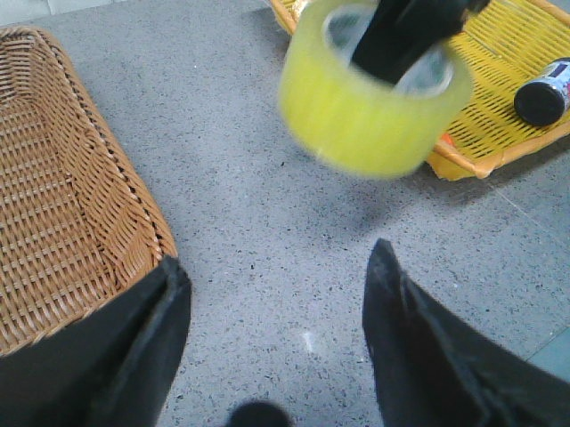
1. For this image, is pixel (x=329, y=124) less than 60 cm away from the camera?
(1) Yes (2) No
(1)
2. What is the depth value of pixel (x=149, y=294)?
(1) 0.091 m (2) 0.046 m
(1)
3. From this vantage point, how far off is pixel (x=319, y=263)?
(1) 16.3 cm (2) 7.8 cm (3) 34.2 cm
(3)
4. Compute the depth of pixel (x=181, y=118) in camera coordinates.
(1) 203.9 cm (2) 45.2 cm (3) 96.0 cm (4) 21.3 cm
(2)
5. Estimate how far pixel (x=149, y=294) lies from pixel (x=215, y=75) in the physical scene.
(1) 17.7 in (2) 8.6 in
(1)
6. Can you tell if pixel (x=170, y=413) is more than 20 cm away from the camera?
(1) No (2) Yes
(2)
